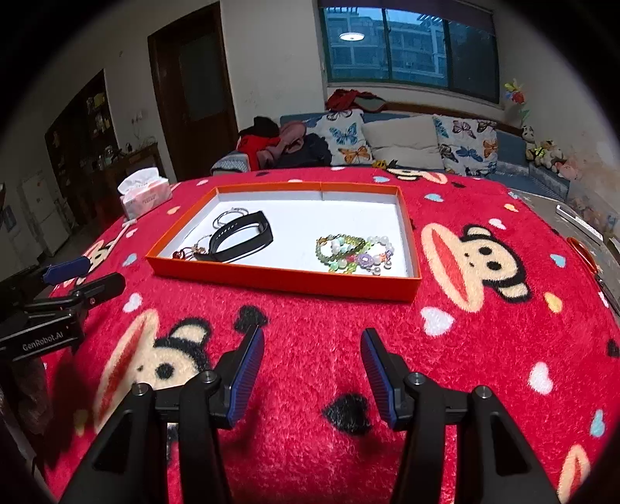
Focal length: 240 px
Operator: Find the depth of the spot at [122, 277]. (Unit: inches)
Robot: 5.8 inches from the camera.
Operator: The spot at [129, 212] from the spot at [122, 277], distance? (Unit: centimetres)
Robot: About 37.7 centimetres apart.
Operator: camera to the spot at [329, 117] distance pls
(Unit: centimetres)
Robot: It's roughly 151.5 centimetres from the lens.
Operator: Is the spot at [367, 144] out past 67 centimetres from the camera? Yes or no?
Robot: Yes
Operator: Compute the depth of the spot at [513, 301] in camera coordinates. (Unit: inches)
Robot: Estimated at 6.9 inches.
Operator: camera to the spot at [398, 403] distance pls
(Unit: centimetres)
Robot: The camera is 6.6 centimetres from the spot at [398, 403].
